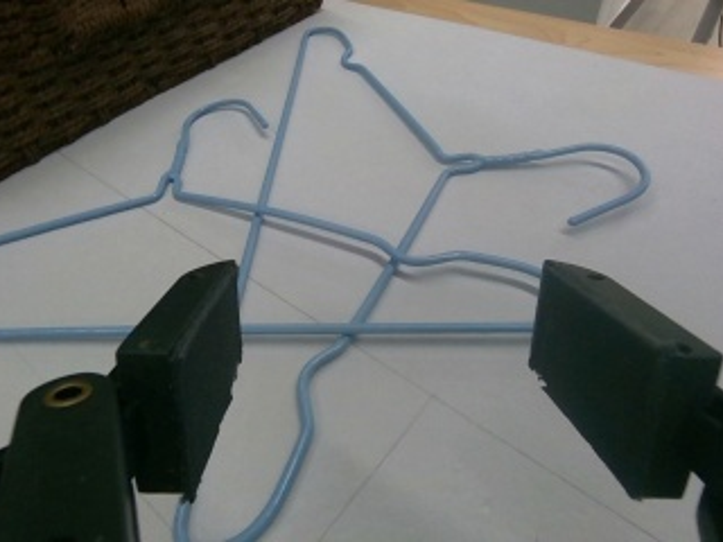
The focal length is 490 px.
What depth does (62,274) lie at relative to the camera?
23.9 cm

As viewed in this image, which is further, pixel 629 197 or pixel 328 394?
pixel 629 197

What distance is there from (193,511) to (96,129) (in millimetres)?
276

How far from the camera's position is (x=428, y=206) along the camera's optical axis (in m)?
0.256

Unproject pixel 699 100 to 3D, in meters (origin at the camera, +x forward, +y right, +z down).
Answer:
(0.307, 0.207, -0.105)

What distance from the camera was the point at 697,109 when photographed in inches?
11.87

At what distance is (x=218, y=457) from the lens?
17.3cm

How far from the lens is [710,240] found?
23.0cm

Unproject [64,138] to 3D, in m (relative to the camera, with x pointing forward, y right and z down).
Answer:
(0.315, -0.196, -0.087)

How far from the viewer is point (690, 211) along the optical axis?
0.800ft

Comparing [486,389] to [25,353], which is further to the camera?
[25,353]

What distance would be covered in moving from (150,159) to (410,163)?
162 mm

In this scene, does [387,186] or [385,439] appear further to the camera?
[387,186]

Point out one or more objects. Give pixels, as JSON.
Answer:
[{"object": "crossed wires", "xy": [394, 260]}]

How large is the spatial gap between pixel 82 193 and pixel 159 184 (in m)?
0.048

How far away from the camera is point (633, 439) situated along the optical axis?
0.246ft

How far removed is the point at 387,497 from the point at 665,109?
285 millimetres

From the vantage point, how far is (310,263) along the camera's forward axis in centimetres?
23.6
